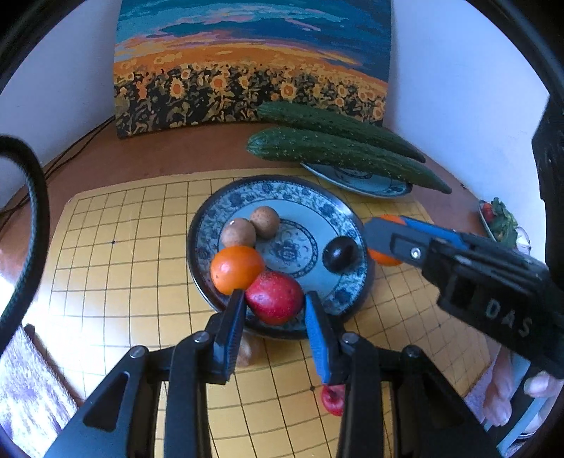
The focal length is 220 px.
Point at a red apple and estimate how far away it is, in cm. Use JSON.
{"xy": [275, 297], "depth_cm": 10.9}
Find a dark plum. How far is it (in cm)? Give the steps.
Position in the image: (339, 248)
Edges: (327, 269), (355, 241)
Size in the image = √((355 - 327)² + (269 - 241)²) = 40 px
True size ≈ 3.0 cm
Depth = focal length · true size / size in the image = 220 · 3.0 / 40 = 16.5 cm
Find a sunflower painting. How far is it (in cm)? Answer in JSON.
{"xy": [247, 63], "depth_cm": 24.4}
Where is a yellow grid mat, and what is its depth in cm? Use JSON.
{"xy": [106, 282], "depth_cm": 13.4}
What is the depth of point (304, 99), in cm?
30.3
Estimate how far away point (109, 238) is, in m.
0.15
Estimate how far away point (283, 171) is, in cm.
23.9
